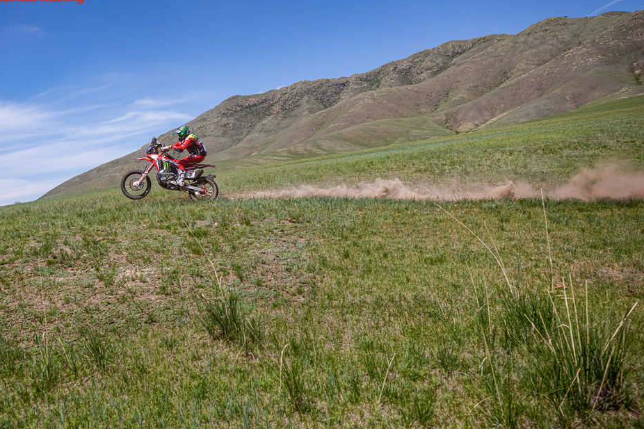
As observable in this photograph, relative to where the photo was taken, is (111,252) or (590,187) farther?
(590,187)

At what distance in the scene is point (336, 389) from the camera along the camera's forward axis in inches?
161

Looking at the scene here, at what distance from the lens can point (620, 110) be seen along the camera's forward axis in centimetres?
5514

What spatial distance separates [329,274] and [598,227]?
862cm

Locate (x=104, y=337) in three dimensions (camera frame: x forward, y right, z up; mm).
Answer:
(5903, -3611, -2047)

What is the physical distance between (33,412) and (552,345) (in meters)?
5.75

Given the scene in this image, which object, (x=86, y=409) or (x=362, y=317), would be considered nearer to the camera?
(x=86, y=409)

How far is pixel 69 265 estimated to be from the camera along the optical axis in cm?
819

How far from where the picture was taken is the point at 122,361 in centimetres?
509

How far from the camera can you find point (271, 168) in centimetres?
4520

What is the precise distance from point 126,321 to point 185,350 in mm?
1748

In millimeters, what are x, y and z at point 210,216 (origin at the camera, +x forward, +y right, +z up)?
(11679, -3685, -69)

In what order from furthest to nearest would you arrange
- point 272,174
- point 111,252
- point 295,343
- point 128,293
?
point 272,174 → point 111,252 → point 128,293 → point 295,343

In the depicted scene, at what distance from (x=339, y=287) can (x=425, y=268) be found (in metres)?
2.21

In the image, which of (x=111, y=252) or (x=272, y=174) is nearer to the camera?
(x=111, y=252)

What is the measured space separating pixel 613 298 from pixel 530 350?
3220mm

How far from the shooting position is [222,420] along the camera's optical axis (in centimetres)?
375

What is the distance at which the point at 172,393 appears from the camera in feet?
13.9

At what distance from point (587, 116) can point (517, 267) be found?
204 feet

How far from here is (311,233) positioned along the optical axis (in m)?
11.3

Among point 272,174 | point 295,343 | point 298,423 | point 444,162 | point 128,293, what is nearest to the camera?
point 298,423

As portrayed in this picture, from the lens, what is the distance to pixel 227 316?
18.4 ft

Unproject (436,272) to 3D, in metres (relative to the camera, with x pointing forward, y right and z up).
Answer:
(7.85, 2.57, -1.31)
